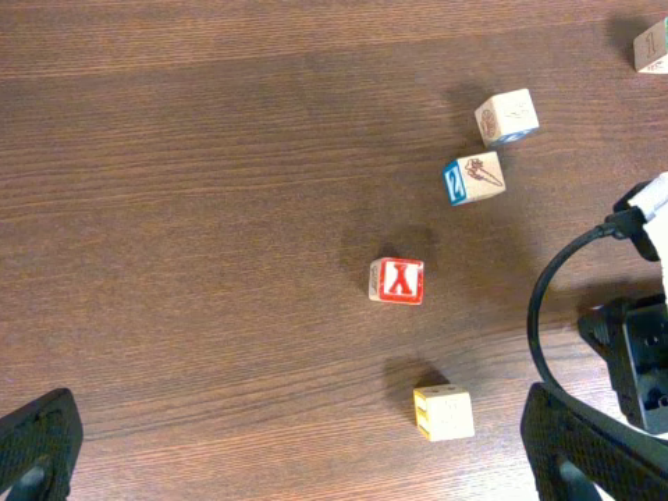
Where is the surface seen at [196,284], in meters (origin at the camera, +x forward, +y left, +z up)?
(0.326, 0.101, -0.025)

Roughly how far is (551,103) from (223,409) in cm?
35.4

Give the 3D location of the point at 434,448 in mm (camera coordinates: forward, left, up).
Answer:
(339, -74, -147)

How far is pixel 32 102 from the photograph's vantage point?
0.322m

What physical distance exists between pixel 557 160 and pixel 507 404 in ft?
0.646

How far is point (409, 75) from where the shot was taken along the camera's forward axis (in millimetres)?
366

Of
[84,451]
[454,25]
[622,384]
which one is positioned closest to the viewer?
[622,384]

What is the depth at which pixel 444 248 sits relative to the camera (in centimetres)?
35.5

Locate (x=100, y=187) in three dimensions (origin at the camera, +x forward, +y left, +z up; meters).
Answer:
(0.323, 0.173, 0.047)

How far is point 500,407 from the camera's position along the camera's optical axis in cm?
34.9

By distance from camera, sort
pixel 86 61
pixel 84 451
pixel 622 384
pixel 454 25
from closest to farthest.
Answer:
pixel 622 384
pixel 84 451
pixel 86 61
pixel 454 25

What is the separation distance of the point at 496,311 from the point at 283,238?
0.567 feet

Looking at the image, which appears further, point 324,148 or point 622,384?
point 324,148

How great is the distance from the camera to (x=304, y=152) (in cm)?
34.7

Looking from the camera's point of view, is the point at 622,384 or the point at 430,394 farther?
the point at 430,394

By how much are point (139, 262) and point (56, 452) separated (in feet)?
0.845

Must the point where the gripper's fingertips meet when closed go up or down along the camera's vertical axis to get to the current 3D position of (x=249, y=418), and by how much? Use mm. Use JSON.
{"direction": "down", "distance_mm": 87}

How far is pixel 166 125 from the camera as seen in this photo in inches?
13.18

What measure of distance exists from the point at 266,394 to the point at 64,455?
0.816 feet

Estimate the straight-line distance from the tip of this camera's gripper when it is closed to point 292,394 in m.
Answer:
0.245

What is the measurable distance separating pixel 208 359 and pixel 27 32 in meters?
0.284

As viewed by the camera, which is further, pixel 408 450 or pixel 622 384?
pixel 408 450

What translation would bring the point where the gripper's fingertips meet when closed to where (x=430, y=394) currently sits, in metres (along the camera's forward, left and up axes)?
(0.225, -0.074, -0.067)

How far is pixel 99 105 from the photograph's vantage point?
1.080 ft

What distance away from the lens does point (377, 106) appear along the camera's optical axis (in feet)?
1.179

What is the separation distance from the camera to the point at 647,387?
0.817 ft

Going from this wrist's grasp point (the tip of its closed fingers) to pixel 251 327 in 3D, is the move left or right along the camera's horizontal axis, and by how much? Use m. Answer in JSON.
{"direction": "left", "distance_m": 0.054}
